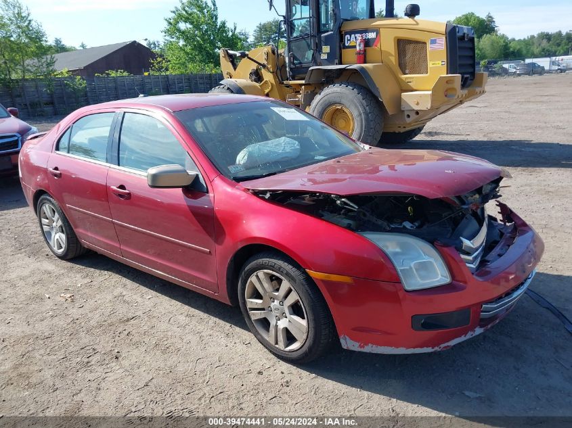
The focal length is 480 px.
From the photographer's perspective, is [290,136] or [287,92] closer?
[290,136]

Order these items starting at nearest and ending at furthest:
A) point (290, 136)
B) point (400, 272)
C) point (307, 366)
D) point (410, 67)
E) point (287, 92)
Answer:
point (400, 272) < point (307, 366) < point (290, 136) < point (410, 67) < point (287, 92)

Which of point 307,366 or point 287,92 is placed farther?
point 287,92

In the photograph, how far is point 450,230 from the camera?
10.1 feet

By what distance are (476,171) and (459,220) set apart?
38 cm

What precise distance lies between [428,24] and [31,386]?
8.29 meters

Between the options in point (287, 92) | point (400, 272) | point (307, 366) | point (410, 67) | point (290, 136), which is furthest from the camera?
point (287, 92)

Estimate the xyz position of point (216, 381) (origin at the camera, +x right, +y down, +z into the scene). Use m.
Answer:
(-0.43, 1.04, 3.01)

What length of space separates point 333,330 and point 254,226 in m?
0.80

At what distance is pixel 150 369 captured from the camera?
318cm

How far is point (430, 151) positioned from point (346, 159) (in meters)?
0.67

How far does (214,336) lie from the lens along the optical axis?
3520 mm

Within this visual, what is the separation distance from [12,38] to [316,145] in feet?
99.9

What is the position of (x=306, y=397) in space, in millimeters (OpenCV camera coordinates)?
(122, 1065, 2811)

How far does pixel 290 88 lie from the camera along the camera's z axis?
37.8 feet

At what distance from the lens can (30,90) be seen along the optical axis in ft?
84.0

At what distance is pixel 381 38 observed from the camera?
9.09 metres

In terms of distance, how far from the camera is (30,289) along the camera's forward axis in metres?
4.47

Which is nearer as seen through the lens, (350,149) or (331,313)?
(331,313)

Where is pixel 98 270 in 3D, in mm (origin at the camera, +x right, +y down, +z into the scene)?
(-1869, 560, 4824)

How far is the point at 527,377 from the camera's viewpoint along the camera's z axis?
9.37 feet

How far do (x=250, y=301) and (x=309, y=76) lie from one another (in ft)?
25.0

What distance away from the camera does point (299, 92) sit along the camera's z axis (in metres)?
11.2
